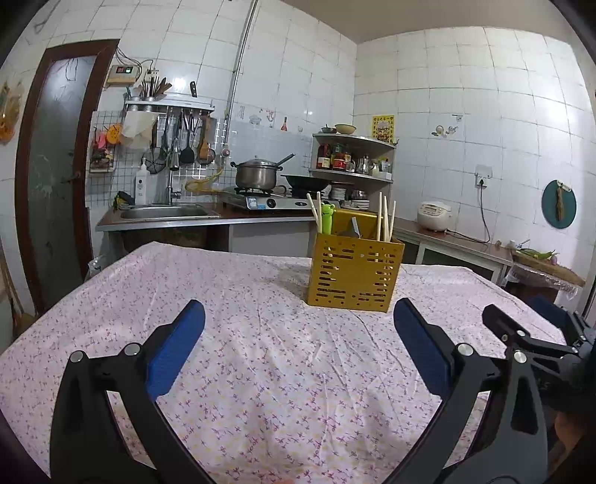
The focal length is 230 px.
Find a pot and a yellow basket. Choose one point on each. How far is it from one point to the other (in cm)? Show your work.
Pot: pixel (255, 174), depth ≈ 123.1 cm
Yellow basket: pixel (352, 273), depth ≈ 37.1 cm
Difference across the image ≈ 52.3 cm
Depth difference = 123.1 − 37.1 = 86.0 cm
Straight-line distance = √(difference across the image² + depth difference²) = √(52.3² + 86.0²) = 100.7 cm
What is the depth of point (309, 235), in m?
1.441
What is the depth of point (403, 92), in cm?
165.3
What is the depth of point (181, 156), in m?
1.139
